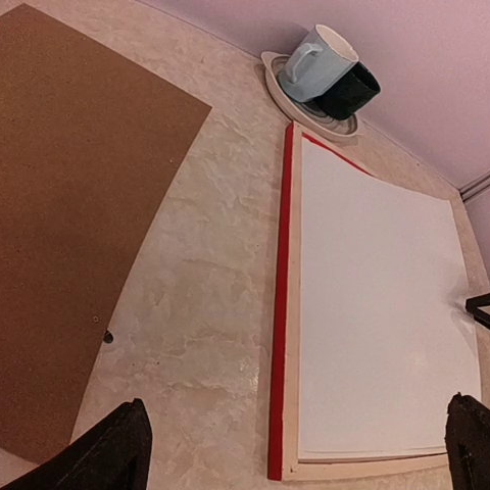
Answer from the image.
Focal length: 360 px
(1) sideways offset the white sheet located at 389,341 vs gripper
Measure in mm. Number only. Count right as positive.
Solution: +117
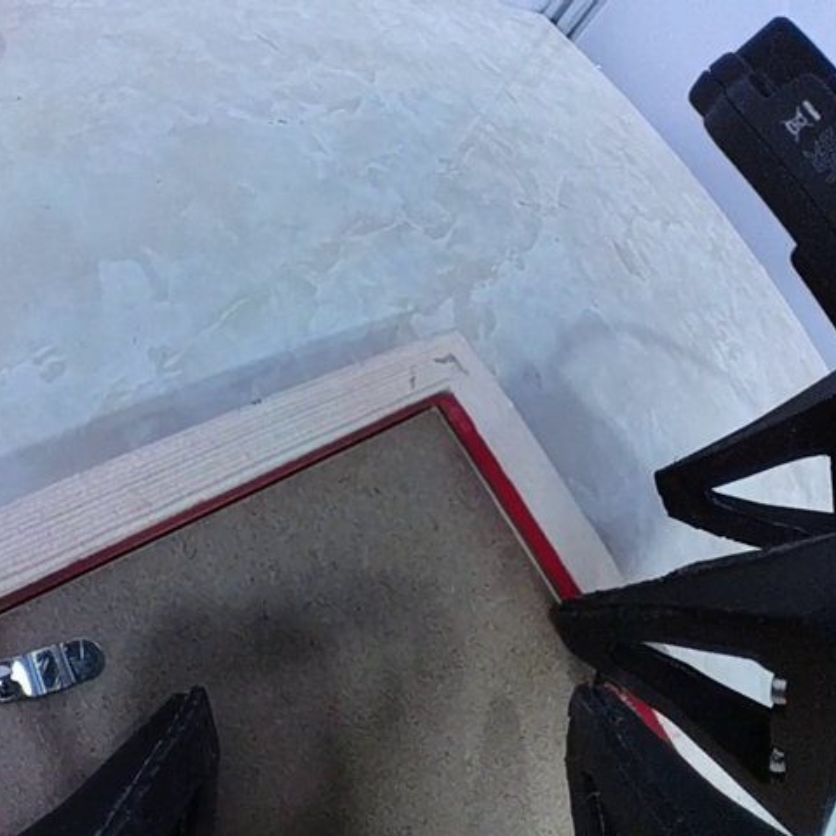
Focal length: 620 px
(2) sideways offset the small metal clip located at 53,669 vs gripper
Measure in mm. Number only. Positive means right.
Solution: -57
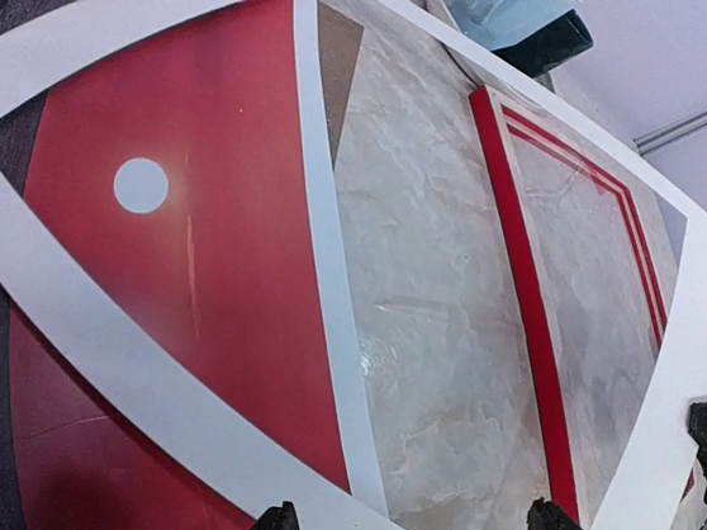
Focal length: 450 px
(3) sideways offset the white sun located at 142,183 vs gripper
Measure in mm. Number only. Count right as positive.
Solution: -110
